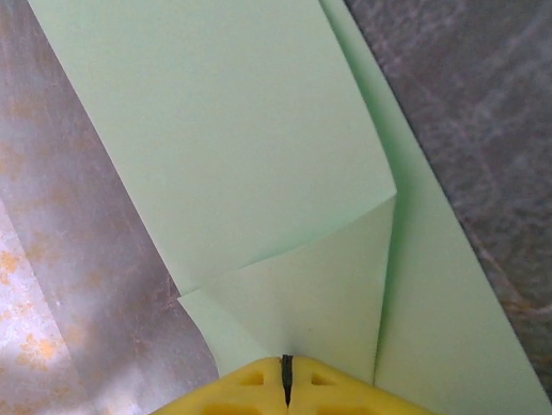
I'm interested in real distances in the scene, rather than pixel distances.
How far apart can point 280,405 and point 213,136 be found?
0.053m

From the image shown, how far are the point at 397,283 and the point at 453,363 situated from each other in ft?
0.045

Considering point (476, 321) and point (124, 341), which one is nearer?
point (476, 321)

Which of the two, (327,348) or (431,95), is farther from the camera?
(327,348)

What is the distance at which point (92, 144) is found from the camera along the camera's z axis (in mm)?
158

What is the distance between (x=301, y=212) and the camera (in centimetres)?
7.3

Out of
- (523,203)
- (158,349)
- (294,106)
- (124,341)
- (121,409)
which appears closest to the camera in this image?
(523,203)

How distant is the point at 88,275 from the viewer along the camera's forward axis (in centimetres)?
25.8

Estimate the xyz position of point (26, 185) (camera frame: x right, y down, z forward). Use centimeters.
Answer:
(-19.8, -1.7, 33.8)

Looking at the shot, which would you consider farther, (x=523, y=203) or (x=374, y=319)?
(x=374, y=319)

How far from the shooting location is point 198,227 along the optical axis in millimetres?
109

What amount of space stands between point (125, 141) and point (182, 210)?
3.2cm

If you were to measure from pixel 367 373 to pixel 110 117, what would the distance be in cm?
10.5

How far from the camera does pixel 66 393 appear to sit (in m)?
0.638

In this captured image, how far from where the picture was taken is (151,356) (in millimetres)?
202

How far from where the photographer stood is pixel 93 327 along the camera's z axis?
32.1 centimetres

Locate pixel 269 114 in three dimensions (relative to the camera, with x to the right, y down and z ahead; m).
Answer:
(-0.001, -0.015, 0.071)

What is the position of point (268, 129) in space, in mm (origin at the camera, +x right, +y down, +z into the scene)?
(-1, -13, 72)

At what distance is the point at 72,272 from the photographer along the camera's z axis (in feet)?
1.001

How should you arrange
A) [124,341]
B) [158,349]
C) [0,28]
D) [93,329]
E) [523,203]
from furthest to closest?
[93,329] > [124,341] > [0,28] > [158,349] > [523,203]

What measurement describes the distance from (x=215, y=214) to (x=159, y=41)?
0.039 metres

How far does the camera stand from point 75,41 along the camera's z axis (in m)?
0.133

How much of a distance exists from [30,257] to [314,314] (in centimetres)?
57.2
